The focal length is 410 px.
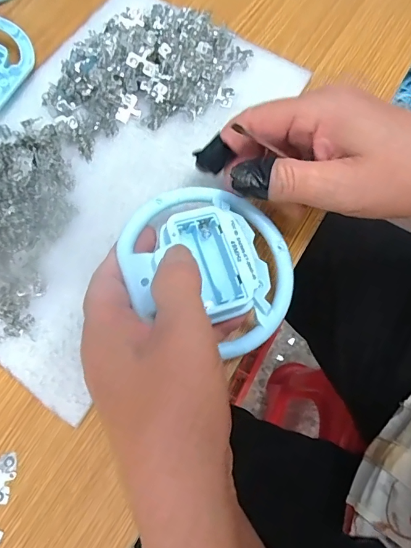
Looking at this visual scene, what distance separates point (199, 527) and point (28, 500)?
0.423 ft

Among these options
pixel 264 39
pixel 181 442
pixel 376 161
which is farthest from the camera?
pixel 264 39

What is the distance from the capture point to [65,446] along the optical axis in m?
0.237

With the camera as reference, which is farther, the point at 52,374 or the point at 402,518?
the point at 402,518

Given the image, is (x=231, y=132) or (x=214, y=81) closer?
(x=231, y=132)

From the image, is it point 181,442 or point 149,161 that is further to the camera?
point 149,161

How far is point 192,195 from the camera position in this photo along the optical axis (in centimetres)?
25.1

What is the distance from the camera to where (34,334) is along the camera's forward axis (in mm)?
249

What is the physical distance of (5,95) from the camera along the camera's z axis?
0.307 meters

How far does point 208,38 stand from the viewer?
0.324m

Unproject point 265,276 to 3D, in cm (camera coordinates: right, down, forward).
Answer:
(3.5, 0.2, 23.4)

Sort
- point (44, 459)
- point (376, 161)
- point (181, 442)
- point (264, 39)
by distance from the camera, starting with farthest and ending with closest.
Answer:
1. point (264, 39)
2. point (44, 459)
3. point (376, 161)
4. point (181, 442)

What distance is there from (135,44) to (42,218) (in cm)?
15.5

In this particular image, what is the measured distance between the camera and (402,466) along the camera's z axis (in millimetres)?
298

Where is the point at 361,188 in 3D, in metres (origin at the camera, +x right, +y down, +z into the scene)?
(0.081, -0.044, 0.210)

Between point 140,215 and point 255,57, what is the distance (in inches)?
7.19

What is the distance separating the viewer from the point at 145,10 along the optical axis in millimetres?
328

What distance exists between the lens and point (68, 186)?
28.2cm

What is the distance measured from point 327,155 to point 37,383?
0.687ft

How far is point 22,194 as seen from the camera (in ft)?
0.888

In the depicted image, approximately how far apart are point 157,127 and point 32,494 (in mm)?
253

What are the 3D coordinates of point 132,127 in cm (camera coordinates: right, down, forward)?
(-5.4, -11.0, 30.3)

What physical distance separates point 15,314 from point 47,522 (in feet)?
0.391
